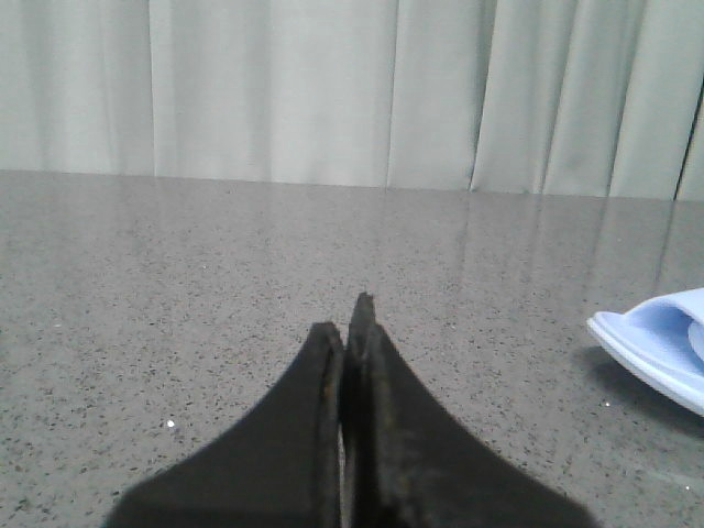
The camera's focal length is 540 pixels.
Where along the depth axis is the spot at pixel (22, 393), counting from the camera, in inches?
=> Looks like 10.8 inches.
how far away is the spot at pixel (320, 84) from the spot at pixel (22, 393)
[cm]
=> Approximately 51.8 centimeters.
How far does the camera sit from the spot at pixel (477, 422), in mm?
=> It's about 269 millimeters away.
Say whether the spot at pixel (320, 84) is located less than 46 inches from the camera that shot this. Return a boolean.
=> True
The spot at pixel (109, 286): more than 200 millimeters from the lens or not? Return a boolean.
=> True
